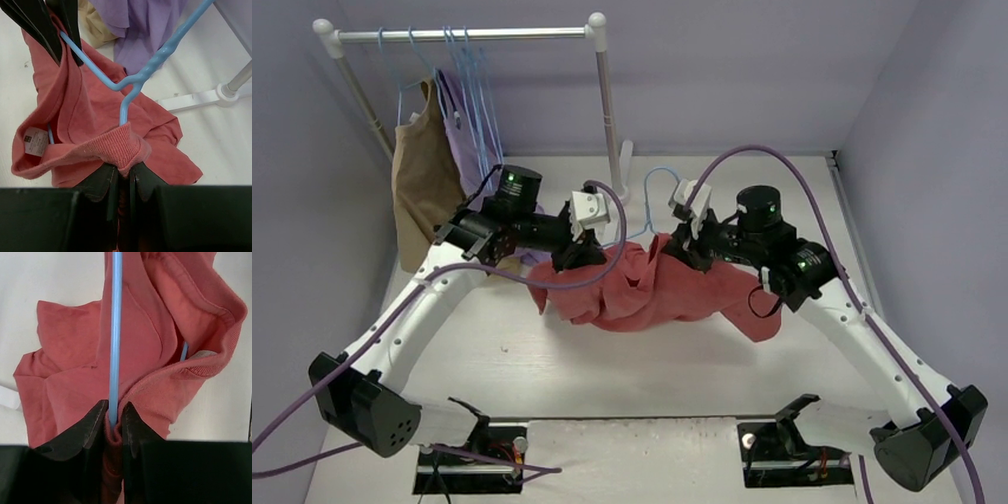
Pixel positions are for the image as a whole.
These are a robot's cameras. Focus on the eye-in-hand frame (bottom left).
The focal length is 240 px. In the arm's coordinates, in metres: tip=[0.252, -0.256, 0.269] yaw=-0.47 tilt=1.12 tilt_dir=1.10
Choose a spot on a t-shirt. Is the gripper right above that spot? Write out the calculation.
T-shirt: pixel (77, 375)
Going straight down, the gripper lands at: (114, 405)
Gap right in the picture ~ -0.066 m
Gap up in the picture ~ 0.070 m
Picture right, in the arm's axes = (cos(yaw), sin(yaw)) = (cos(-0.47), sin(-0.47)) = (0.892, -0.453)
Picture up, in the arm's axes = (-sin(yaw), cos(yaw)) = (0.453, 0.892)
Move = gap right * picture right + gap up * picture up = -0.066 * (0.892, -0.453) + 0.070 * (0.453, 0.892) = (-0.027, 0.092) m
New position = tip + move = (0.252, -0.256) + (-0.027, 0.092) = (0.225, -0.164) m
Distance to move = sqrt((-0.027)**2 + 0.092**2) = 0.096 m
Lined up (within 0.02 m)? 0.096 >= 0.02, so no
